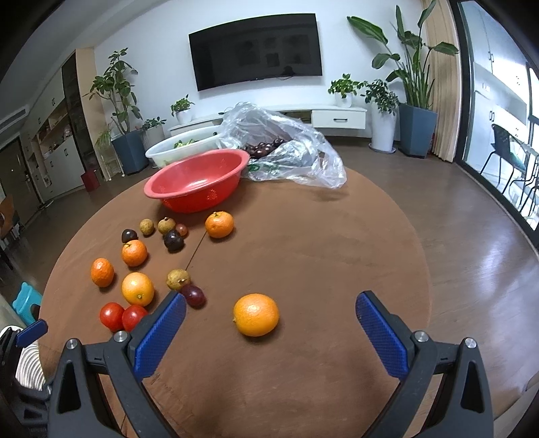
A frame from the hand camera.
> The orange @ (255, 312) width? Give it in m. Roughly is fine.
0.04
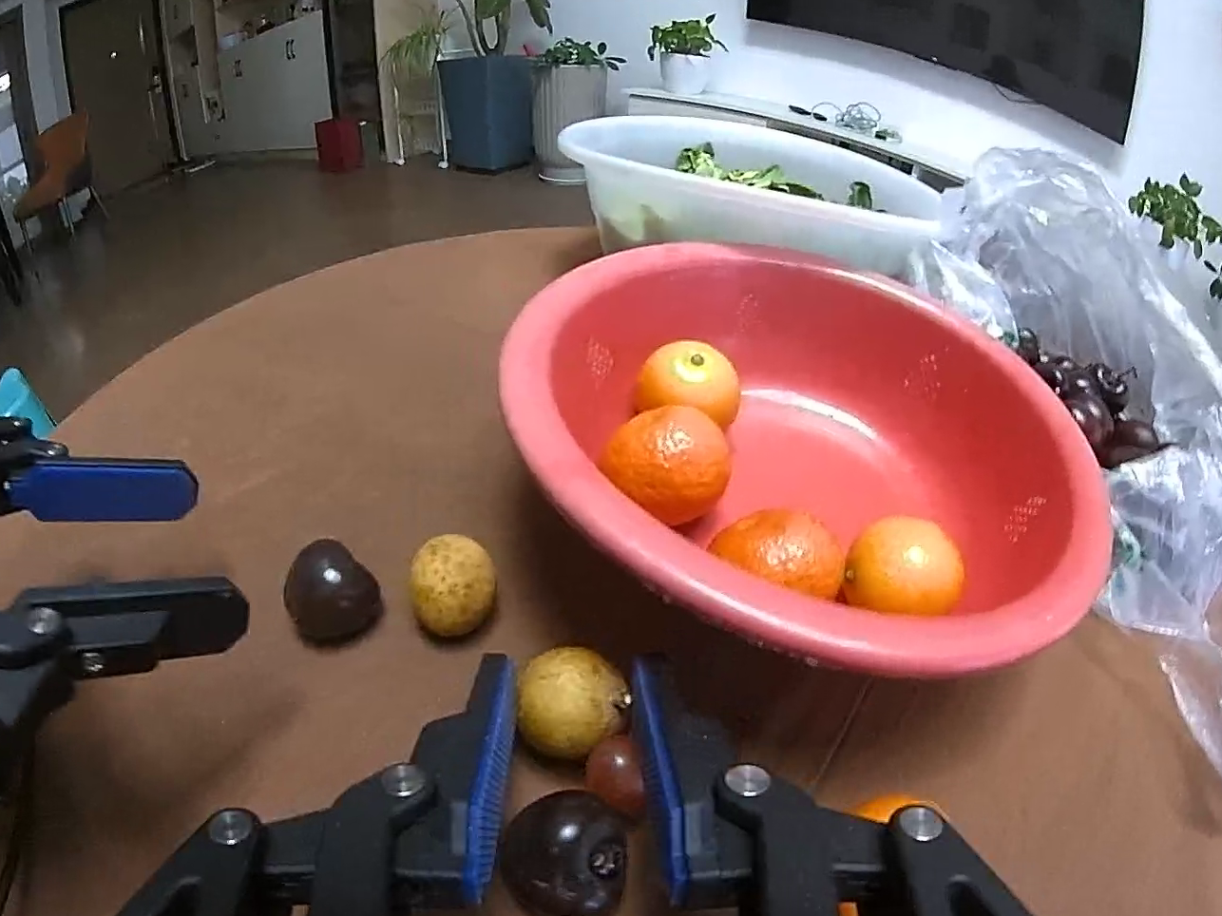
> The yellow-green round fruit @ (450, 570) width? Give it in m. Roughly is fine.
0.02
